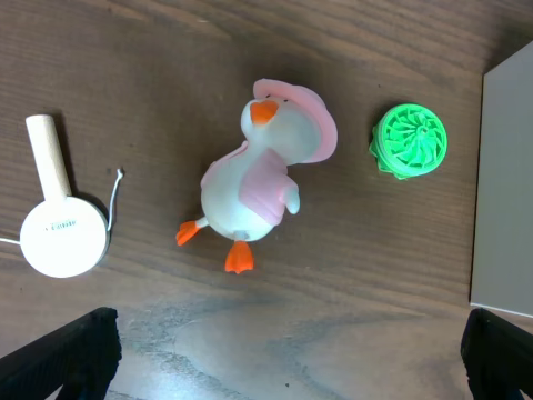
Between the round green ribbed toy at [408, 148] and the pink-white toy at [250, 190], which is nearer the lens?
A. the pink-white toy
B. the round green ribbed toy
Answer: A
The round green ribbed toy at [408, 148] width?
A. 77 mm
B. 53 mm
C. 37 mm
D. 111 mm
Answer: B
